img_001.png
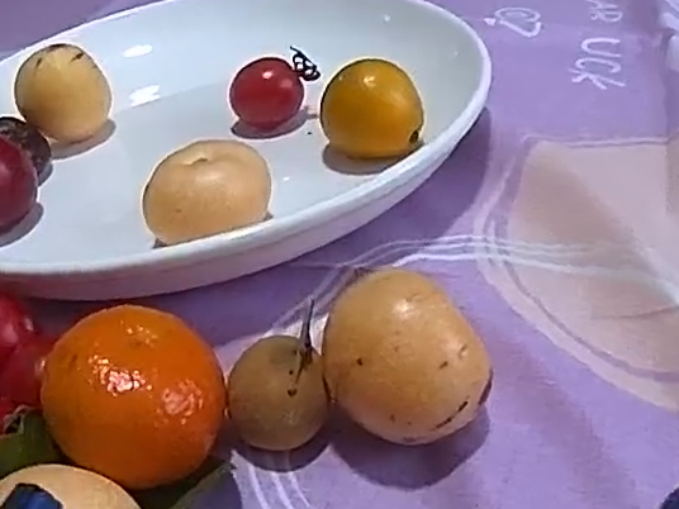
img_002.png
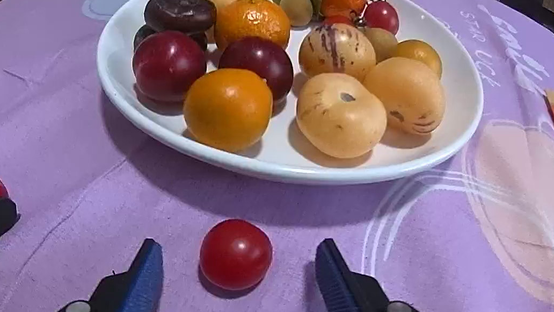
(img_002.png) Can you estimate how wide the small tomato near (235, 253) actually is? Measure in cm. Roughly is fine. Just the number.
3

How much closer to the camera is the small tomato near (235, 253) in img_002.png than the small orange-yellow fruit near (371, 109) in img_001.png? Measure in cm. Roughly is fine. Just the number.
16

